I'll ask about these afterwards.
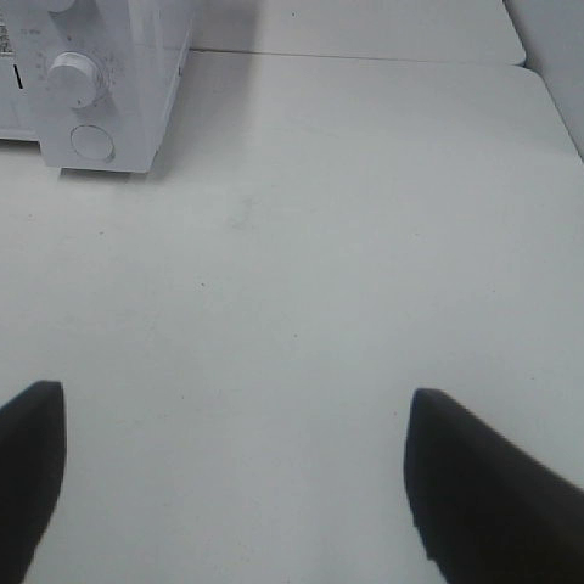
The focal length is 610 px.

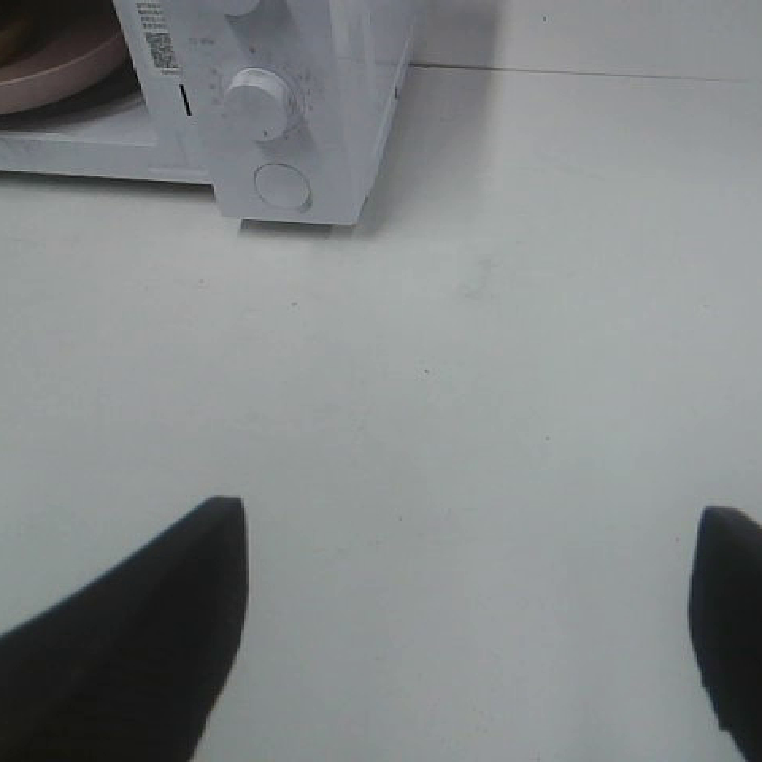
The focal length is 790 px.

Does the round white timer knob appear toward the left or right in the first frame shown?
left
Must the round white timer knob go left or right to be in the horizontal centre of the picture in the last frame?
right
